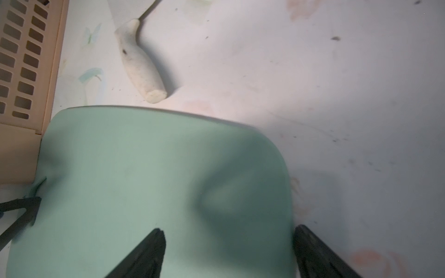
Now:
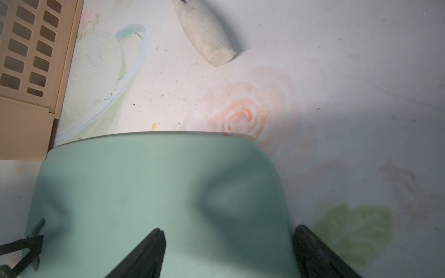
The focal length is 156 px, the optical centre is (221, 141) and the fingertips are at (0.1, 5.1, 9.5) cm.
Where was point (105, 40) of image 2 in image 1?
[70, 83]
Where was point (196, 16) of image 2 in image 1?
[133, 65]
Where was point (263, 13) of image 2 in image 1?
[190, 57]
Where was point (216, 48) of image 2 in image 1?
[149, 91]
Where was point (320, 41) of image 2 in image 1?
[231, 78]
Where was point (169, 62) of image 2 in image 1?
[122, 100]
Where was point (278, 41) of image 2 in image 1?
[202, 79]
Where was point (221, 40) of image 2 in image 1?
[153, 83]
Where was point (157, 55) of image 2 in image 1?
[113, 94]
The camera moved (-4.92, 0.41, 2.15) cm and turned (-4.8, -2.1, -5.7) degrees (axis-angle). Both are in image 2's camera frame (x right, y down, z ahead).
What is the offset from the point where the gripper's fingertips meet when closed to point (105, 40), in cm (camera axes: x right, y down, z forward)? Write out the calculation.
Match in image 1: (70, 83)
Lens distortion: small
Corrected for the turn = (70, 83) rotated by (4.8, 2.1, 5.7) degrees = (82, 55)
Shift in x = 82 - 105 = -23 px
Pixels from centre = 82 - 221 = -139 px
Depth = (focal length · move right - pixels from centre · move ahead) / shift = (156 · (-4.92) - (-139) · 2.15) / (-23) = (-767.52 - (-298.85)) / (-23) = -468.67 / (-23) = 20.4 cm
Right of the camera ≈ -15.2 cm
Down from the camera ≈ -12.3 cm
Offset = (right, down, depth) - fingertips = (-15.2, -12.3, 20.4) - (0.1, 5.1, 9.5) = (-15.3, -17.4, 10.9) cm
Would closing now pinch that exact spot? no
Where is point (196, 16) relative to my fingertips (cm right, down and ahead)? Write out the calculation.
Match in image 1: (133, 65)
Lens distortion: small
Corrected for the turn = (133, 65) rotated by (4.8, 2.1, 5.7) degrees = (145, 41)
Shift in x = 145 - 196 = -51 px
Pixels from centre = 145 - 221 = -76 px
Depth = (focal length · move right - pixels from centre · move ahead) / shift = (156 · (-4.92) - (-76) · 2.15) / (-51) = (-767.52 - (-163.4)) / (-51) = -604.12 / (-51) = 11.8 cm
Right of the camera ≈ -1.9 cm
Down from the camera ≈ -8.8 cm
Offset = (right, down, depth) - fingertips = (-1.9, -8.8, 11.8) - (0.1, 5.1, 9.5) = (-2.0, -13.9, 2.3) cm
Would closing now pinch that exact spot? no
